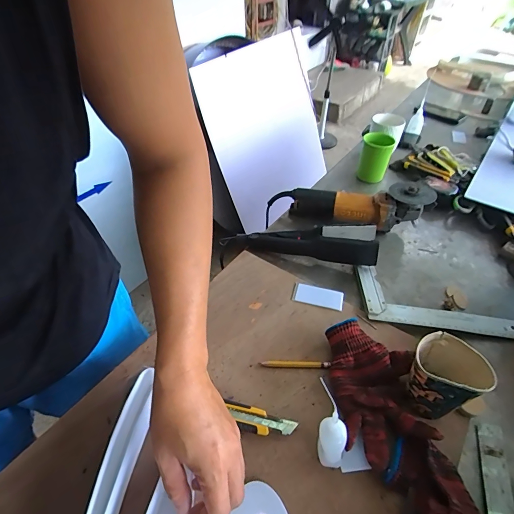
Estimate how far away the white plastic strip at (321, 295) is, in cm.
57.2
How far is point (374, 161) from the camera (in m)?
0.794
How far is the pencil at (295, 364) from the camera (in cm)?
48.1
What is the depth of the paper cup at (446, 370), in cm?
42.4
